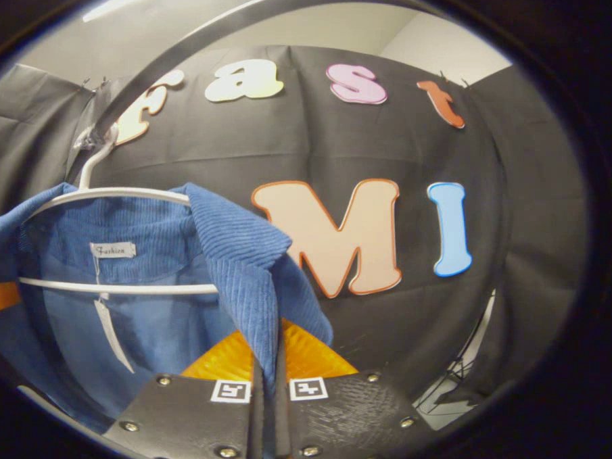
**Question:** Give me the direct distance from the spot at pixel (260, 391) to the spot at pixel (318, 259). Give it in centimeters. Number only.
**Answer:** 38.2

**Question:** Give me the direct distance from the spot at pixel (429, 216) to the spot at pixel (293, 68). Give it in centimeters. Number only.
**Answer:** 65.2

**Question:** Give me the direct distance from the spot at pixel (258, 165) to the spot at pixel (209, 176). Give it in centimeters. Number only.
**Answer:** 11.5

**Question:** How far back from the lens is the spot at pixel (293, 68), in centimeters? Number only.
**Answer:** 52.5

